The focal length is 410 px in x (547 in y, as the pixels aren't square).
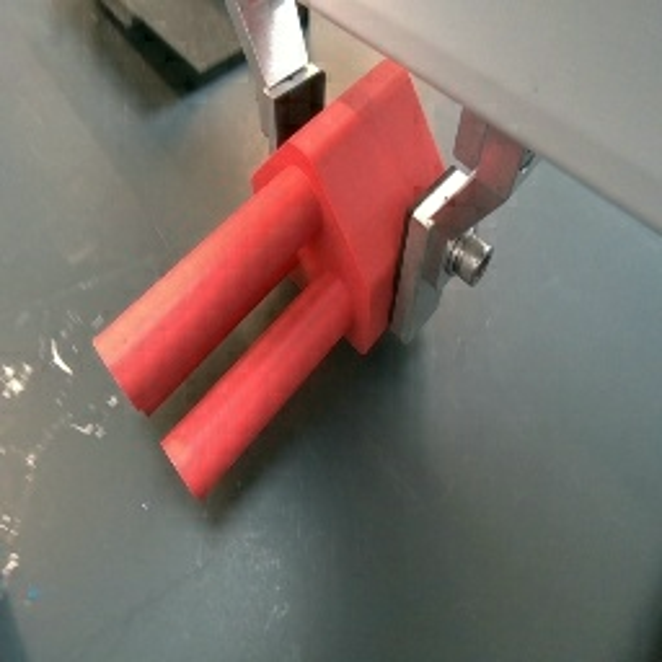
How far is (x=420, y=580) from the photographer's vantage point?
117mm

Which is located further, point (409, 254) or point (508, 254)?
point (508, 254)

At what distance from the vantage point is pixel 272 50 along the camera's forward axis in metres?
0.128

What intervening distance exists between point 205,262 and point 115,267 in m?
0.081

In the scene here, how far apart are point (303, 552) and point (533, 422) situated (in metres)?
0.085

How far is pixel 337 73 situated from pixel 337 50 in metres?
0.018

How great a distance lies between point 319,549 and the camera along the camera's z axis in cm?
12.0

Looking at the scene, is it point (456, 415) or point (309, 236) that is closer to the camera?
point (309, 236)

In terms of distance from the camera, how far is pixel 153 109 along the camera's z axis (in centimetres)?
20.6

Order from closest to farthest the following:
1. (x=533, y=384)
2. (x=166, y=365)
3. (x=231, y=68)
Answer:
(x=166, y=365), (x=533, y=384), (x=231, y=68)

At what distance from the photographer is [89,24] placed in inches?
9.38

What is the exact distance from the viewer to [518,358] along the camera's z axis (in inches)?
5.88

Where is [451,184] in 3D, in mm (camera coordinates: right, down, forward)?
(33, -29, 104)

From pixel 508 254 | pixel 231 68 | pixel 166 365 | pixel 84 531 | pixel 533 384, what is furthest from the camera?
pixel 231 68

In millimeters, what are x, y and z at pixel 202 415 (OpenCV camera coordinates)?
(-31, 16, 105)

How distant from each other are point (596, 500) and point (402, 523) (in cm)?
6.3

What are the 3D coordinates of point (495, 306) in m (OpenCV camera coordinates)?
(0.068, -0.008, 0.159)

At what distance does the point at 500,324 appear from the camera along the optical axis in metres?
0.155

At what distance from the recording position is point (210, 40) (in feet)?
0.727

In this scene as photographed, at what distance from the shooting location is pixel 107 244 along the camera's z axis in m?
0.167

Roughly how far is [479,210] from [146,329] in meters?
0.084

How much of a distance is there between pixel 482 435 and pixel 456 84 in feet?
0.314
